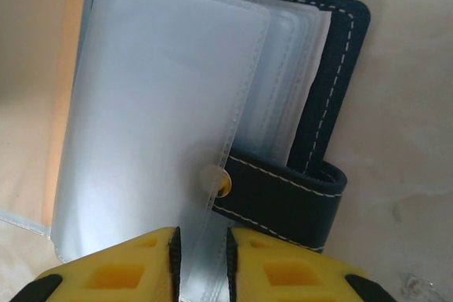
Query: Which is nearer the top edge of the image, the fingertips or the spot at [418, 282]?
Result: the fingertips
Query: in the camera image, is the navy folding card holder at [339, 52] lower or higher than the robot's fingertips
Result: higher
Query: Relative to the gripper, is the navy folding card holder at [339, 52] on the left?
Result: no
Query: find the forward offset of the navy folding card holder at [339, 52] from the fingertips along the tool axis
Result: roughly 0.010 meters
